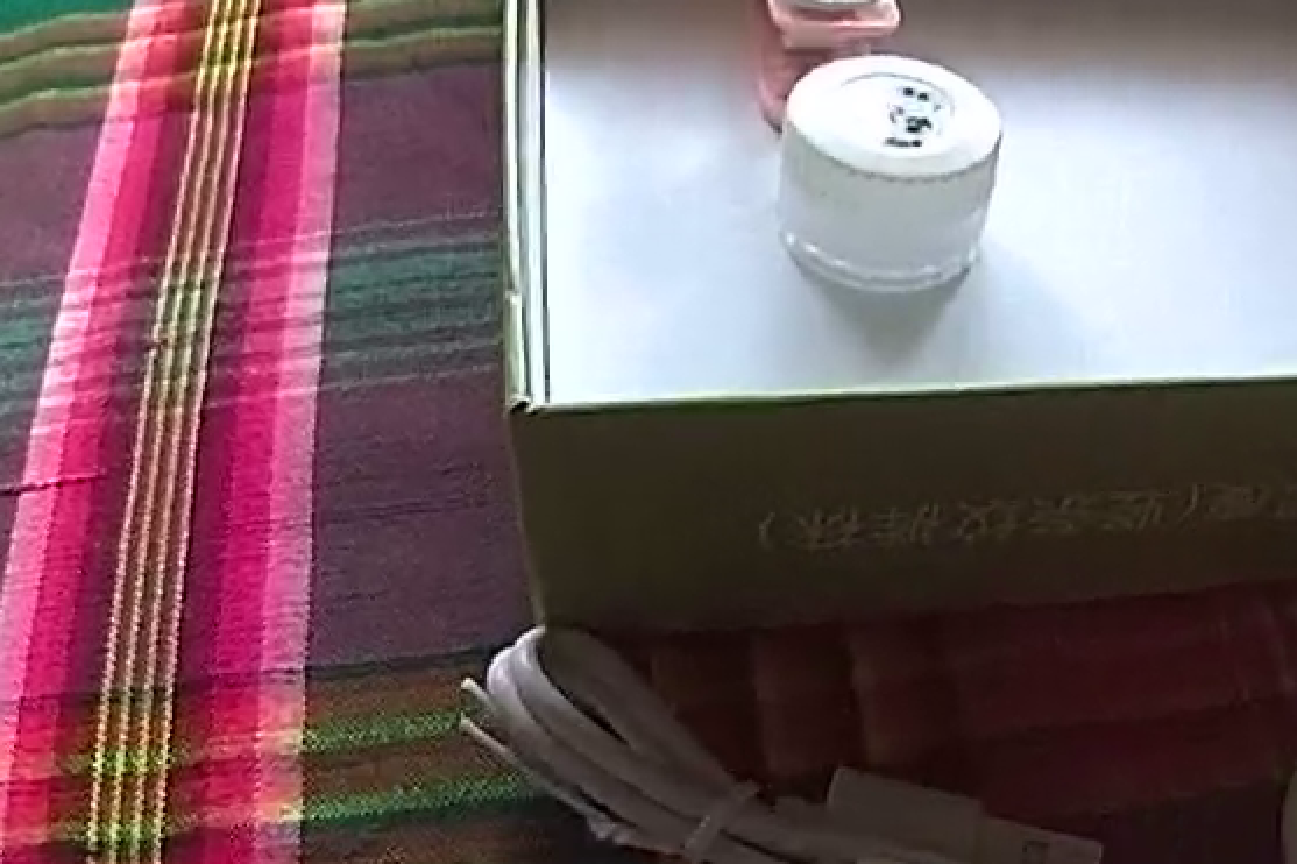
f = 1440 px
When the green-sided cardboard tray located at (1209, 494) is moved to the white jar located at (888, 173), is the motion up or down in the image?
up

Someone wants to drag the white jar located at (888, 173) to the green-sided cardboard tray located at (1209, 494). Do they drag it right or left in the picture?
right

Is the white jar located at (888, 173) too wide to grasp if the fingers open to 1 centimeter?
yes

